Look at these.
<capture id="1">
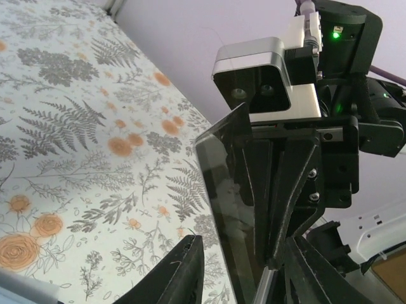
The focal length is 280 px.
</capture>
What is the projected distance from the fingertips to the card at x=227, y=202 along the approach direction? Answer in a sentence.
The card at x=227, y=202 is 1.6 centimetres ahead.

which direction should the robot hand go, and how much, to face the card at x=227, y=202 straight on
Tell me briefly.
0.7 centimetres to the left and 0.9 centimetres up, roughly.

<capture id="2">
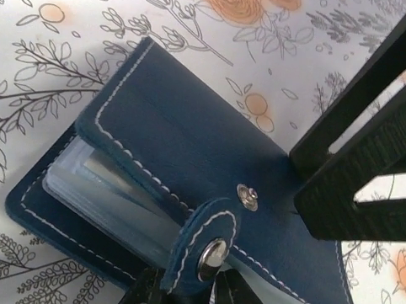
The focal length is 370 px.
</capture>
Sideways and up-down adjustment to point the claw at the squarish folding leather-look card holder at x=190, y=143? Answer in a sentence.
Move the gripper 0.1 centimetres to the left and 3.2 centimetres up.

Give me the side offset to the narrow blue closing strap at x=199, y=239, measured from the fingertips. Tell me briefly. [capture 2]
0.1 centimetres to the right, approximately.

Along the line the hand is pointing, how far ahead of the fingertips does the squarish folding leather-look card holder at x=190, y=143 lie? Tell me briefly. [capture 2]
Approx. 2.2 centimetres.

